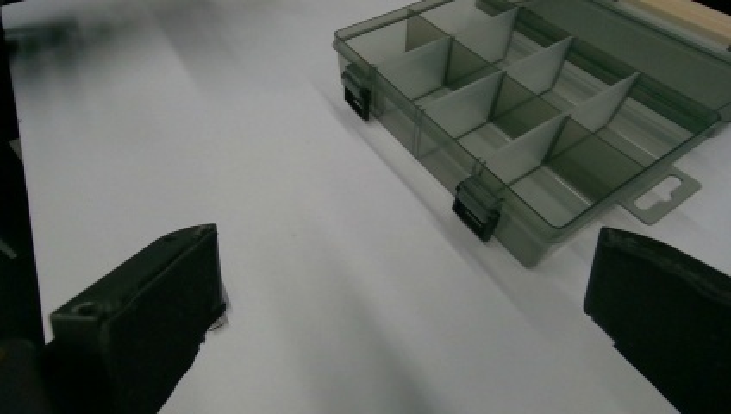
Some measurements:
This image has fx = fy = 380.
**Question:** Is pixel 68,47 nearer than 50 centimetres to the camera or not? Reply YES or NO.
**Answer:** YES.

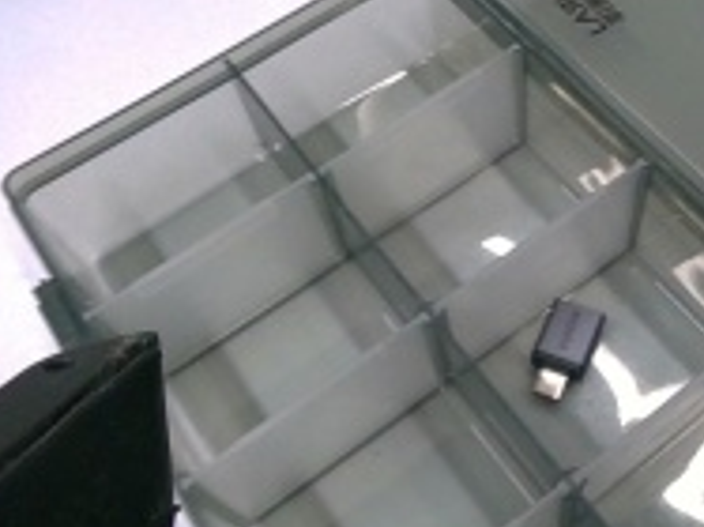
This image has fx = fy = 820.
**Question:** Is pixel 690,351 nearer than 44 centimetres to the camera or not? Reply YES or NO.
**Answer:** YES.

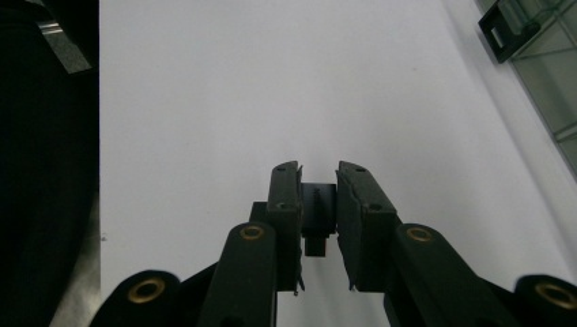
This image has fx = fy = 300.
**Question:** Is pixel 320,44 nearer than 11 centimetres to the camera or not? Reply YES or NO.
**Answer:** NO.

